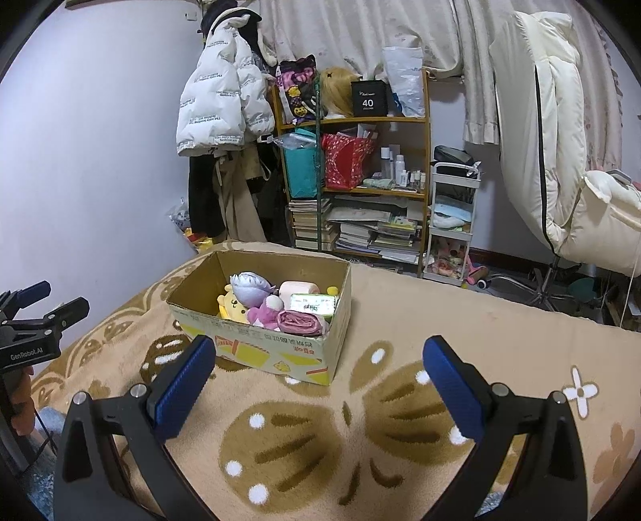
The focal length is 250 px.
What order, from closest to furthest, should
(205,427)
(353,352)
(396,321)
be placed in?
(205,427)
(353,352)
(396,321)

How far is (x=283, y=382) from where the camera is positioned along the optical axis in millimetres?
317

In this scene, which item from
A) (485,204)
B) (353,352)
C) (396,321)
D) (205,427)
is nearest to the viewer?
(205,427)

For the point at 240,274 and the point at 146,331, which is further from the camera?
the point at 146,331

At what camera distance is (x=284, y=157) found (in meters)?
1.104

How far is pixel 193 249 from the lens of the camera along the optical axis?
1.394 meters

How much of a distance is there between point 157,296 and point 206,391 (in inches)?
13.67

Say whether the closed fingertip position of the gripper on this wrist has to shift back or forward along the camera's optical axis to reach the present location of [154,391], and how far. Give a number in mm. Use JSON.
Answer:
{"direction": "back", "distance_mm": 67}

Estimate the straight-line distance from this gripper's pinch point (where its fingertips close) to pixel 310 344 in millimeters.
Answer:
134

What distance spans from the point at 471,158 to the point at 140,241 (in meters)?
1.702

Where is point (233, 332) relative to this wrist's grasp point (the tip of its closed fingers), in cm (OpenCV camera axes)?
(-10.8, 4.6, 15.8)

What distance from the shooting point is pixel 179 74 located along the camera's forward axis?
0.945 m

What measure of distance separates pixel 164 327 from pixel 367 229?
97.0cm

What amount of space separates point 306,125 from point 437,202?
677 mm

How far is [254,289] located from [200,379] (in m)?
0.264

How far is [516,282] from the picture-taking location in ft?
2.900

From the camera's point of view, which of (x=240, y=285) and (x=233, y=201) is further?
(x=233, y=201)

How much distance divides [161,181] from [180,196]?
155 mm

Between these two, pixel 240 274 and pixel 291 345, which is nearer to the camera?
pixel 291 345

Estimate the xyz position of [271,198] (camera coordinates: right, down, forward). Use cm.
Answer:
(-27.0, -37.9, 133.5)

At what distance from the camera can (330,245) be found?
125.3cm

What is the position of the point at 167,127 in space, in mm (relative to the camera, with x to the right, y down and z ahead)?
(-843, -771, 1021)

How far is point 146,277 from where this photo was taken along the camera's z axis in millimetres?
1152

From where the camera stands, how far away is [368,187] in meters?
1.051

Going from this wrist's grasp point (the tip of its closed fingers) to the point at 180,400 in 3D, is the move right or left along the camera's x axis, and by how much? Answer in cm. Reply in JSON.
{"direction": "left", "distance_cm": 5.0}

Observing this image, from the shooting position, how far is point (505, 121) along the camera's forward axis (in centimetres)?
58.9

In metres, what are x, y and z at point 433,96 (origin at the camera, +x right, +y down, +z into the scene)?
(0.551, -0.816, 0.891)
